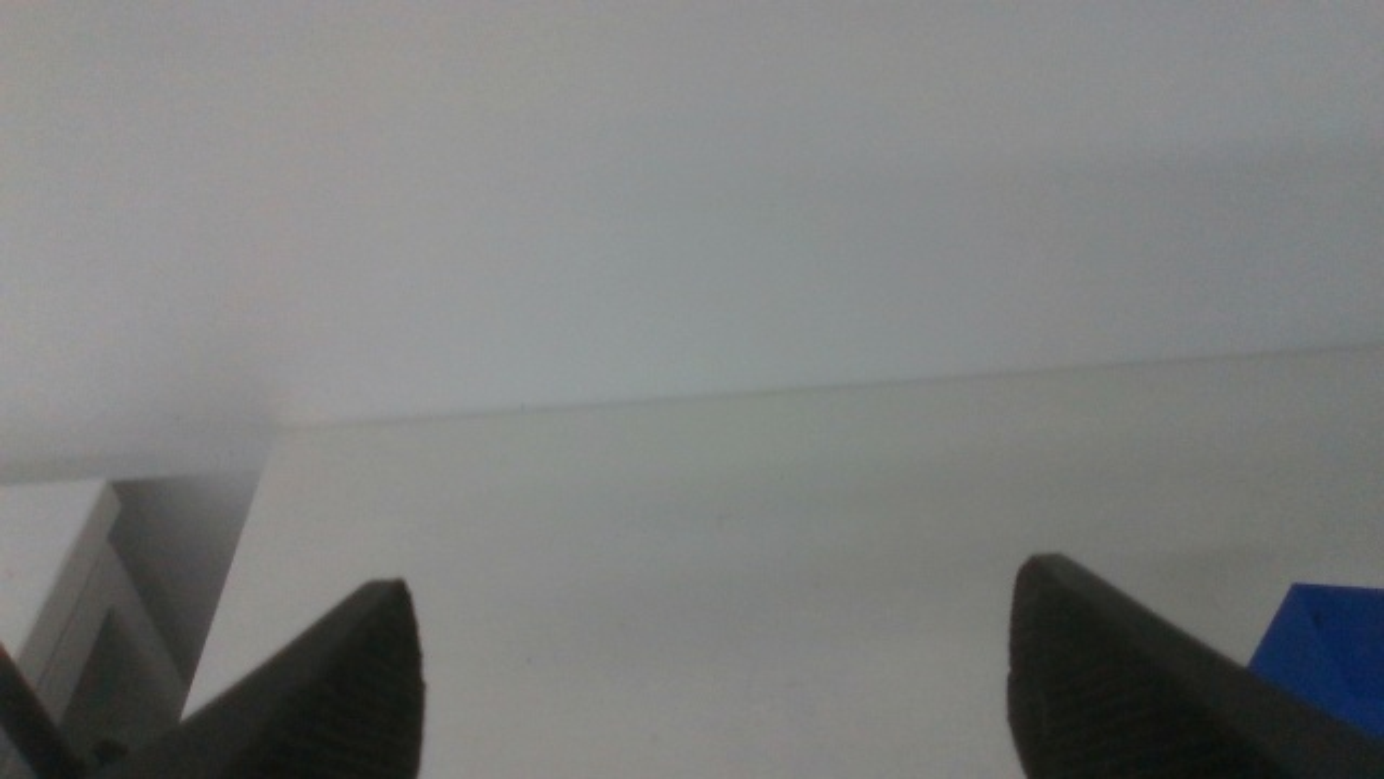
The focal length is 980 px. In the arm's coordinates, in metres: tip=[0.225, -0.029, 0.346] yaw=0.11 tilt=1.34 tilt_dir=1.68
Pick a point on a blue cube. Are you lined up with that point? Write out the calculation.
Blue cube: pixel (1331, 650)
Spot straight below the gripper: below the picture
Gap right in the picture ≈ 0.238 m
Gap up in the picture ≈ 0.166 m
Picture right, in the arm's axes = (cos(yaw), sin(yaw)) = (cos(0.11), sin(0.11)) = (0.994, 0.110)
Picture up, in the arm's axes = (-sin(yaw), cos(yaw)) = (-0.110, 0.994)
Move = gap right × picture right + gap up × picture up = 0.238 × (0.994, 0.110) + 0.166 × (-0.110, 0.994) = (0.218, 0.191) m
Target = tip + move = (0.225, -0.029) + (0.218, 0.191) = (0.443, 0.162) m
Length of the move = √(0.218² + 0.191²) = 0.290 m
Lined up (within 0.02 m)? 0.290 ≥ 0.02, so no
